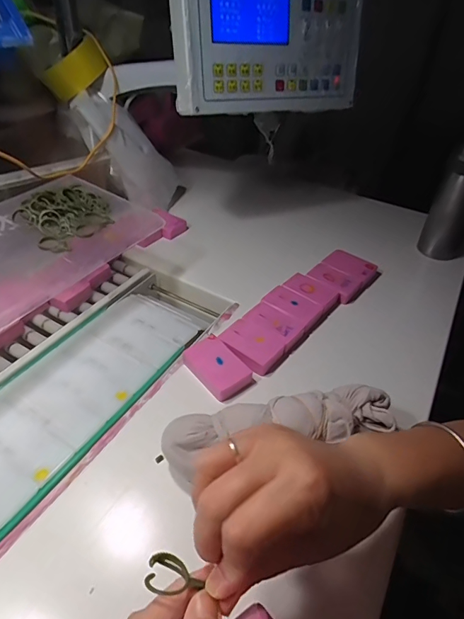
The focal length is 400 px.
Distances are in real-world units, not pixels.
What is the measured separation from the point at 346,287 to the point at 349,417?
0.241 meters

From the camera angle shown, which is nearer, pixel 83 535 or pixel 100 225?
pixel 100 225

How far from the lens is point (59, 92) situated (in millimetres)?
595

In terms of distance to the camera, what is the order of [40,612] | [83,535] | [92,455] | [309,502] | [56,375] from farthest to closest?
[83,535], [40,612], [56,375], [92,455], [309,502]

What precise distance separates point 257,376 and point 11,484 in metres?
0.247

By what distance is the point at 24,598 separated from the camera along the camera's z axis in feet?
2.069

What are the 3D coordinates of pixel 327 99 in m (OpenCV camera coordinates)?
(0.134, -0.294, 0.555)

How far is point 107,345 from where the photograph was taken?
449mm

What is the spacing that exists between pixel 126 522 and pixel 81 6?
0.911 metres

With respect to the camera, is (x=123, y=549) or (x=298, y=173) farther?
(x=298, y=173)

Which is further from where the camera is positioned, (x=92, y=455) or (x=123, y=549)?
(x=123, y=549)

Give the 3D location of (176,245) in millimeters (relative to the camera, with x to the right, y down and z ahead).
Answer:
(-89, -102, 634)

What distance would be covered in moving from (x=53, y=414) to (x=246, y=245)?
1.884 ft

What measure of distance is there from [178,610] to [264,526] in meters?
0.066

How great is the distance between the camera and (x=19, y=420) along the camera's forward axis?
1.222ft

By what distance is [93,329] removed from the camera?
0.468 metres

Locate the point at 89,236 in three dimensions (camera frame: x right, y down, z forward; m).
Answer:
(-0.160, -0.082, 0.444)

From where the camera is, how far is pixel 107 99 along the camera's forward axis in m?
0.610

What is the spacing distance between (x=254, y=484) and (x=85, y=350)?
11.83 inches

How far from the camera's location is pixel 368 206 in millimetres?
840

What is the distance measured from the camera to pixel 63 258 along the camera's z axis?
16.25 inches

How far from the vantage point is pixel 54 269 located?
40.2cm

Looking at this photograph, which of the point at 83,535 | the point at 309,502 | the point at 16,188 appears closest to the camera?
the point at 309,502
